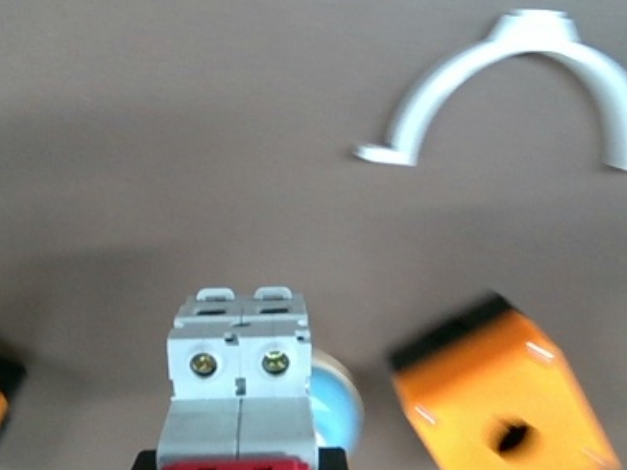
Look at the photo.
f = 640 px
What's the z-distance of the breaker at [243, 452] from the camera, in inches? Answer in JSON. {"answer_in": 5.3}
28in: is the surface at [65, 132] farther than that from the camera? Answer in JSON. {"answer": false}
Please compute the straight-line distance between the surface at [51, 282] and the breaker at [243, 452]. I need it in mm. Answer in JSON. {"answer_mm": 230}
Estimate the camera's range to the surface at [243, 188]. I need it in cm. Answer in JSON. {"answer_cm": 32.2}
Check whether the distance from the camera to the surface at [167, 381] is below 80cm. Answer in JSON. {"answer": true}
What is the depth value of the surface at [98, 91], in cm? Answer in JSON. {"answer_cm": 30.4}
